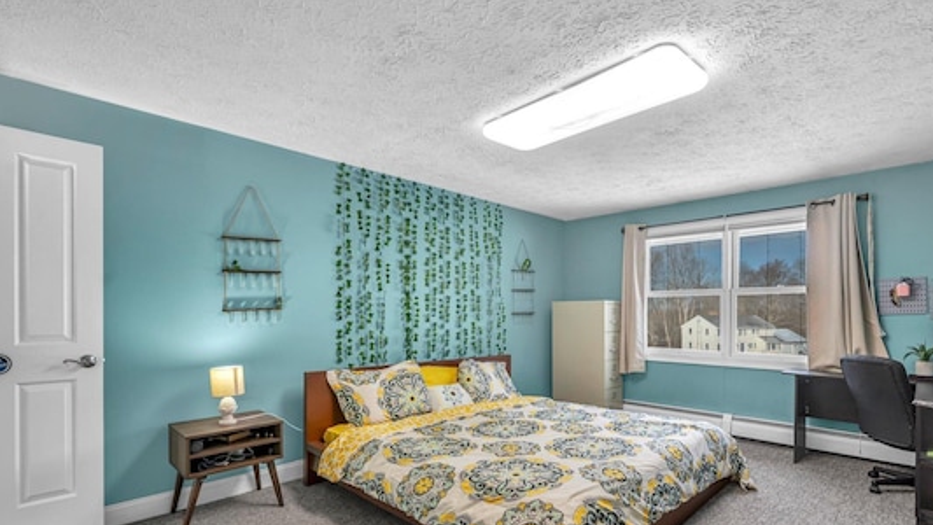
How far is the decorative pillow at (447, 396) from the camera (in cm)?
380.7
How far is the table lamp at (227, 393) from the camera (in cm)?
288.1
